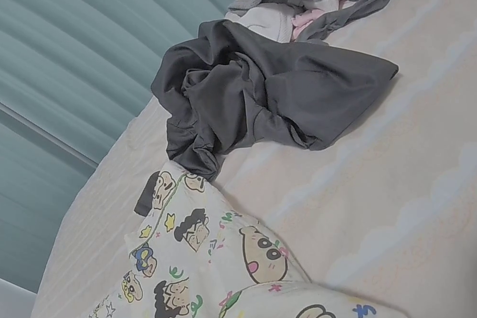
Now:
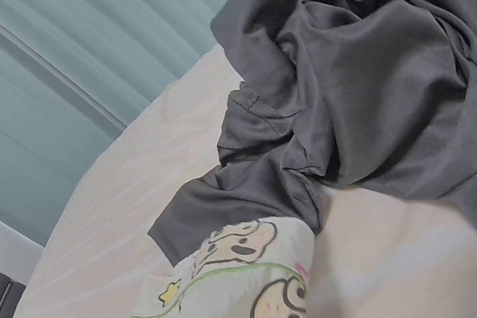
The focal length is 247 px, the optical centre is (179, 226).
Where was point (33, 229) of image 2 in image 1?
[21, 277]
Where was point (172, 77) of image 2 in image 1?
[129, 115]
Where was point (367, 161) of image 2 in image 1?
[228, 135]
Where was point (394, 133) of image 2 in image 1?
[233, 118]
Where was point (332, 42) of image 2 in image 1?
[194, 90]
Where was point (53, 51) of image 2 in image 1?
[24, 105]
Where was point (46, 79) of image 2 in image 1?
[20, 132]
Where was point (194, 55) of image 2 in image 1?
[147, 93]
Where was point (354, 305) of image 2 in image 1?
[232, 192]
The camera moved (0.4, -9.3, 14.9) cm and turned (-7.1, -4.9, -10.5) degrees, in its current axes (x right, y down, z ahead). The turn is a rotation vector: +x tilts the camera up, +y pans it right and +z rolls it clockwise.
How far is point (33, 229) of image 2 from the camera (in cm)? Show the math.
Match in image 1: (21, 277)
Lens distortion: too large to triangulate
Depth ≈ 216.4 cm
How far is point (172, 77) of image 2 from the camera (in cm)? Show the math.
Match in image 1: (129, 115)
Lens distortion: too large to triangulate
Depth ≈ 113.4 cm
